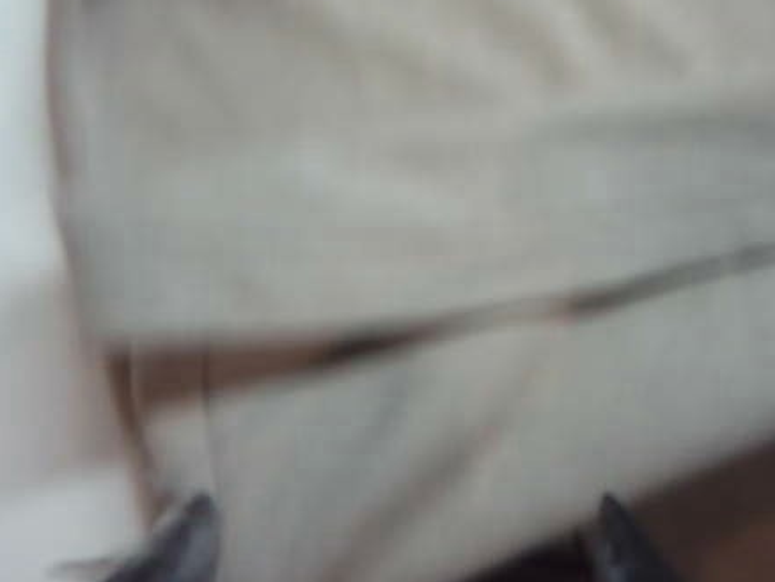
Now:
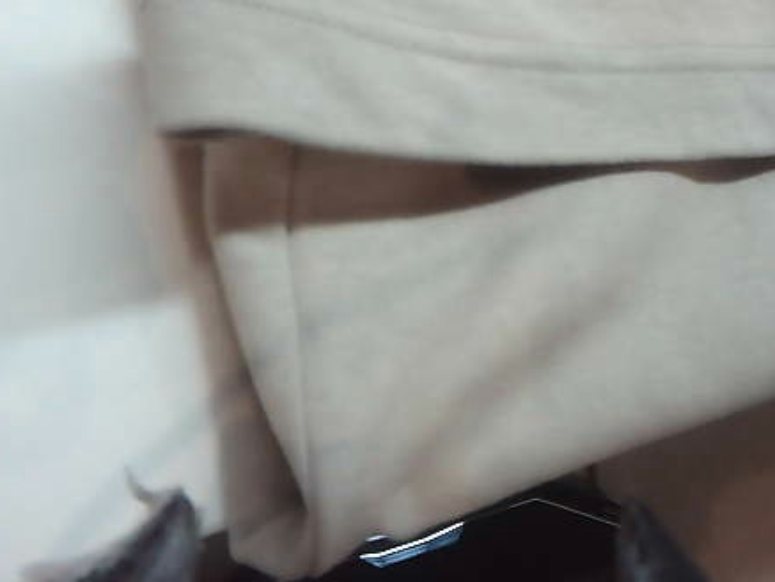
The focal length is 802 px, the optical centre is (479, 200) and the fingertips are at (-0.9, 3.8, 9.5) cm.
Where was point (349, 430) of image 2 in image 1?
[264, 565]
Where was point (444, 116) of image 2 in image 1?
[328, 295]
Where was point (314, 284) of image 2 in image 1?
[229, 440]
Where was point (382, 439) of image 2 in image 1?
[293, 565]
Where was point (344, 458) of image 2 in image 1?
out of view
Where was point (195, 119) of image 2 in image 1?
[115, 329]
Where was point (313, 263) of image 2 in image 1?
[227, 422]
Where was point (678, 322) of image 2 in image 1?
[564, 433]
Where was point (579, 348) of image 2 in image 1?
[471, 469]
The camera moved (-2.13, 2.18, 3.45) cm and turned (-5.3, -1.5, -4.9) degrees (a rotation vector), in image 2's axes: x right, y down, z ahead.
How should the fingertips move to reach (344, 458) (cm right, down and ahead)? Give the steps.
In image 1: out of view, so can't triangulate
Estimated depth ≈ 13.6 cm
Right of the camera = (x − centre x) × depth / focal length = (344 − 479) × 13.6 / 802 = -2.3 cm
Down from the camera = (y − centre y) × depth / focal length = (458 − 200) × 13.6 / 802 = 4.4 cm
Offset = (right, down, depth) − fingertips = (-2.3, 4.4, 13.6) − (-0.9, 3.8, 9.5) = (-1.4, 0.6, 4.1) cm
If I closed now, would that point be between the fingertips? no
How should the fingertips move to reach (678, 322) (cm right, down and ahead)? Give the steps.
In image 1: (564, 433)
Lens distortion: small
Without the rotation = (564, 433) rotated by (5.3, 1.5, 4.9) degrees = (566, 362)
Shift in x = 566 − 678 = -112 px
Pixels from centre = 566 − 479 = 87 px
Depth = (focal length × move right − pixels from centre × move ahead) / shift = (802 × (-2.13) − 87 × 3.45) / (-112) = (-1708.26 − 300.15) / (-112) = -2008.41 / (-112) = 17.9 cm
Right of the camera = (x − centre x) × depth / focal length = (678 − 479) × 17.9 / 802 = 4.4 cm
Down from the camera = (y − centre y) × depth / focal length = (322 − 200) × 17.9 / 802 = 2.7 cm
Offset = (right, down, depth) − fingertips = (4.4, 2.7, 17.9) − (-0.9, 3.8, 9.5) = (5.3, -1.1, 8.4) cm
If I closed now, would that point be between the fingertips? no
